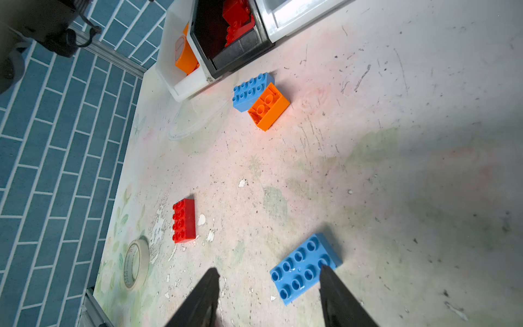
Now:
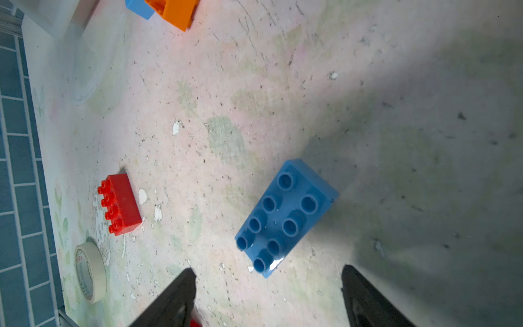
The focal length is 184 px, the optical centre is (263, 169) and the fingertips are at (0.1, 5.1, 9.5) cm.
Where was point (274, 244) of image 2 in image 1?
[296, 283]
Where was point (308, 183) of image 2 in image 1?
[324, 251]
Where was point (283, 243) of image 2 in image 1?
[302, 284]
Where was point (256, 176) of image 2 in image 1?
[290, 234]
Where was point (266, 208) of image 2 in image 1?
[296, 259]
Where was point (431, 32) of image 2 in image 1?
[404, 190]
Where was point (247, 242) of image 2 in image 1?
[278, 276]
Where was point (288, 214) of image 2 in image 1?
[308, 266]
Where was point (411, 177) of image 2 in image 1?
[386, 266]
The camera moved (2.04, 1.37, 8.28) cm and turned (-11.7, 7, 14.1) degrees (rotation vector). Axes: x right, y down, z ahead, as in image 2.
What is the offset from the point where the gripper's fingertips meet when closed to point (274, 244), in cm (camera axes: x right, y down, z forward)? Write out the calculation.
In image 1: (296, 283)
Lens distortion: small, but non-square pixels can throw off triangulation
Estimated depth ~ 10.5 cm
Right of the camera ~ 0.6 cm
Down from the camera ~ 4.0 cm
From the fingertips = (right, down, depth) - fingertips = (0.6, 4.0, 10.5) - (0.1, 5.1, 9.5) = (0.5, -1.1, 1.0) cm
Between the fingers? maybe
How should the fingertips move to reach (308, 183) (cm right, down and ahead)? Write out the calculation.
In image 1: (324, 251)
Lens distortion: small, but non-square pixels can throw off triangulation
Estimated depth ~ 9.3 cm
Right of the camera = (x - centre x) * depth / focal length = (308 - 263) * 9.3 / 184 = 2.3 cm
Down from the camera = (y - centre y) * depth / focal length = (183 - 169) * 9.3 / 184 = 0.7 cm
From the fingertips = (right, down, depth) - fingertips = (2.3, 0.7, 9.3) - (0.1, 5.1, 9.5) = (2.2, -4.4, -0.2) cm
Between the fingers? no
